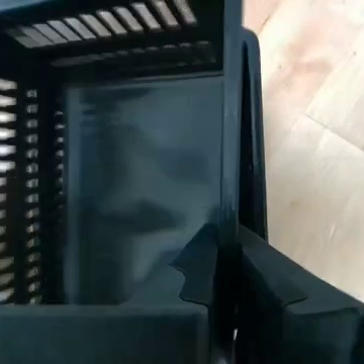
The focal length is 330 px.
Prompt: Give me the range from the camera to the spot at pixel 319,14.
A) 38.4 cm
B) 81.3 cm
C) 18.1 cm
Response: C)

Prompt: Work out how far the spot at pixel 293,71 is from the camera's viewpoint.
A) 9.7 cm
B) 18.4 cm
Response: B)

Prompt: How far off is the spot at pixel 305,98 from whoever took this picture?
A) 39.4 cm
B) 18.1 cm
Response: B)

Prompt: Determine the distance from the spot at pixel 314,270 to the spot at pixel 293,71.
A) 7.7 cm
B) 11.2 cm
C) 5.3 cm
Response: B)

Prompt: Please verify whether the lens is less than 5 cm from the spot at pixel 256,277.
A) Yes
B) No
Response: B)

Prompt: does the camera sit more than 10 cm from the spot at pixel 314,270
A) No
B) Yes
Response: B)

